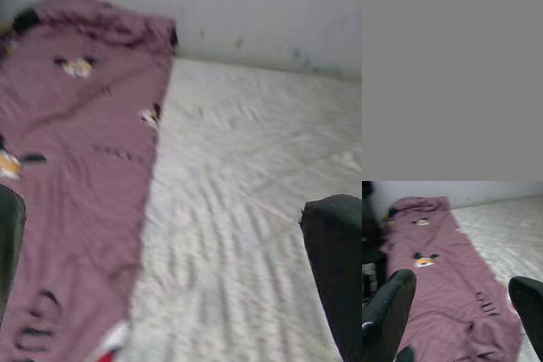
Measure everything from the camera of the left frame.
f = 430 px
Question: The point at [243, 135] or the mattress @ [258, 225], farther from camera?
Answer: Depth comparison of the point at [243, 135] and the mattress @ [258, 225]: the farther is the point at [243, 135].

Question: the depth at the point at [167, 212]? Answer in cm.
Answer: Measured from the camera, the point at [167, 212] is 73.0 cm away.

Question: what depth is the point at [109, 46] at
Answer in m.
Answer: From where the picture was taken, the point at [109, 46] is about 1.253 m away.

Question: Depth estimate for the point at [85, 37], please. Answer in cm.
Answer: The z-distance from the camera to the point at [85, 37] is 126.7 cm.

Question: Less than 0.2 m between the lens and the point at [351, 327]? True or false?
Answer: True.

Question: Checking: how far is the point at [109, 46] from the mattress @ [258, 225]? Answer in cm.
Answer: A straight line from the point at [109, 46] to the mattress @ [258, 225] would be 77.2 cm long.

